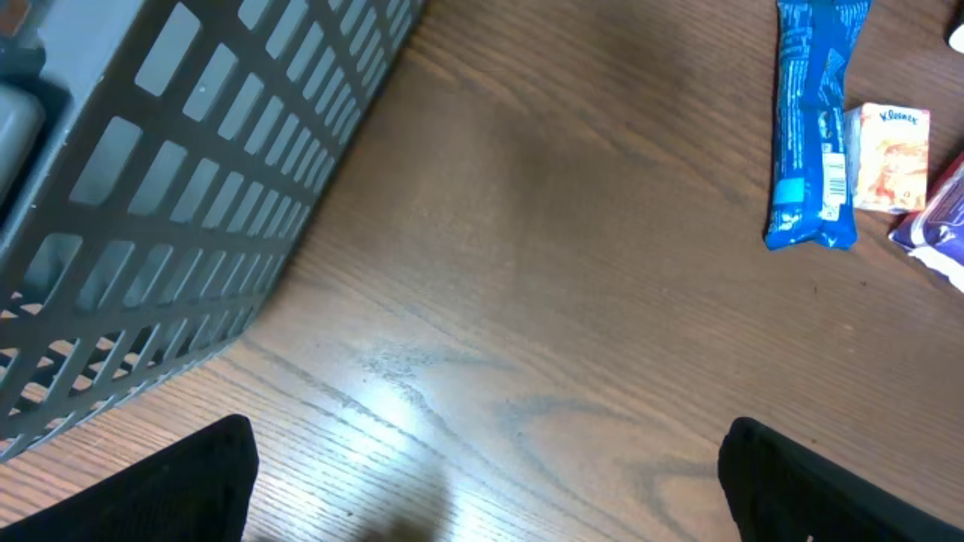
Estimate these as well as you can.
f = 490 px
What horizontal-and-vertical displacement aligns the gripper with the blue packet @ (821,23)? A rough figure will do.
Answer:
Right 249 millimetres; up 80 millimetres.
What horizontal-and-vertical displacement aligns the gripper with the orange snack packet @ (884,130)? A rough figure will do.
Answer:
Right 291 millimetres; up 10 millimetres.
Forward distance along the tool axis, fingertips to the orange snack packet @ (884,130)? A rough figure will do.
Answer:
Approximately 292 millimetres.
Suppose you drive the end effector forward by 200 millimetres. Would you still come up short of the blue packet @ (821,23)?
Answer:
Yep.
